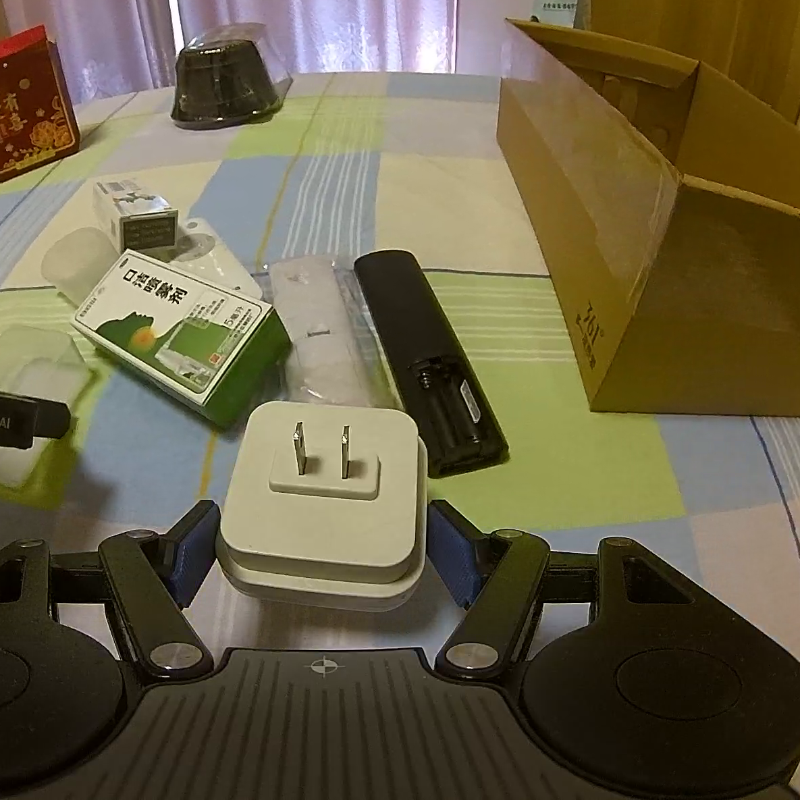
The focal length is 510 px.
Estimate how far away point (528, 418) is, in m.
0.228
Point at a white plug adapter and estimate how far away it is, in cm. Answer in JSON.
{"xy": [325, 502], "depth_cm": 12.3}
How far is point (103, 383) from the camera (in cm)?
26.1
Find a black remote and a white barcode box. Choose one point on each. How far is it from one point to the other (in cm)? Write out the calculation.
Black remote: at (427, 362), depth ~ 23.9 cm
White barcode box: at (136, 212), depth ~ 28.1 cm
Offset across the image ~ 19.0 cm
Depth offset = 28.1 - 23.9 = 4.2 cm
Straight-line distance = sqrt(offset across the image**2 + depth offset**2) = sqrt(19.0**2 + 4.2**2) = 19.5 cm
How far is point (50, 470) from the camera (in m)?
0.225
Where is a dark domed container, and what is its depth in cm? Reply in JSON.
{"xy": [224, 84], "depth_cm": 45.6}
